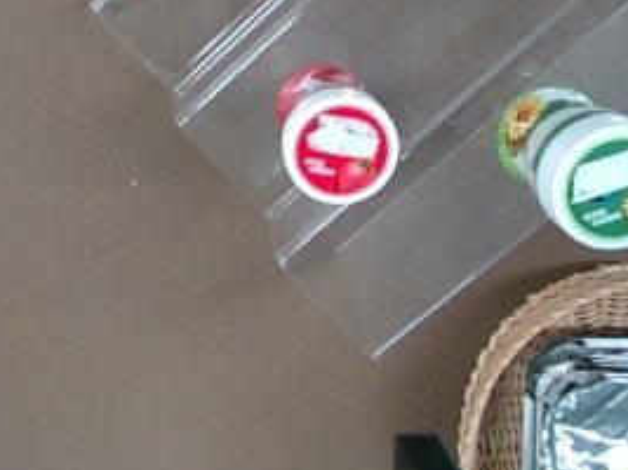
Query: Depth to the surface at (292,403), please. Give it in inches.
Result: It's roughly 27.0 inches from the lens.
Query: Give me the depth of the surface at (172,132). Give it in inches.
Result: Roughly 23.8 inches.
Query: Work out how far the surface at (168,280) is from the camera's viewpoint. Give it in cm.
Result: Its depth is about 64.0 centimetres.
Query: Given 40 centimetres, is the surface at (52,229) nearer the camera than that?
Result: no
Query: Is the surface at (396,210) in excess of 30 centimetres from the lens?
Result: yes
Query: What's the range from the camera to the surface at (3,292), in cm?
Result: It's about 63.4 centimetres away.
